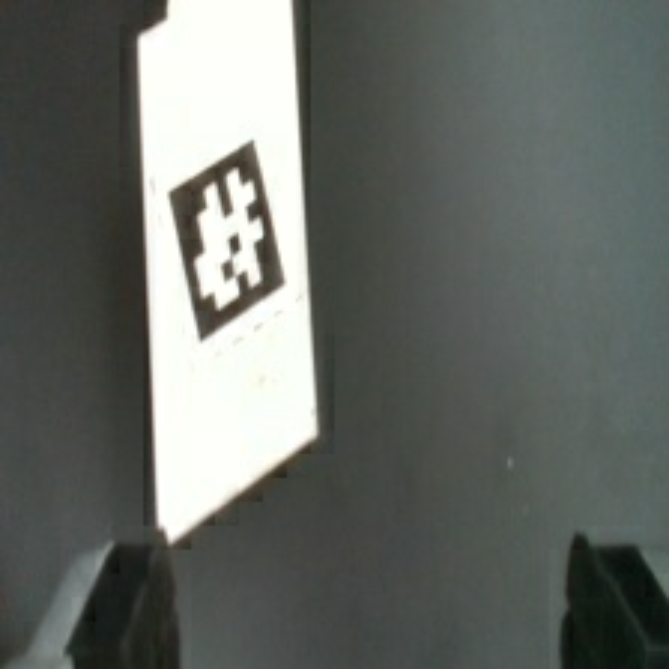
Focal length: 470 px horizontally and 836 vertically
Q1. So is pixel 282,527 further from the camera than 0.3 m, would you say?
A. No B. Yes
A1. A

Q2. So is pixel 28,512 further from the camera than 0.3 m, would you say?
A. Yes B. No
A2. B

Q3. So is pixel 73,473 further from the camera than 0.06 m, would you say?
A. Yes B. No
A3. A

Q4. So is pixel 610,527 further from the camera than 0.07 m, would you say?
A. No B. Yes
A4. B

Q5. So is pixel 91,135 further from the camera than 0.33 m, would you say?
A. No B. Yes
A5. A

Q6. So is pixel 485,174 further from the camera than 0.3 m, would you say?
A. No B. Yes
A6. A

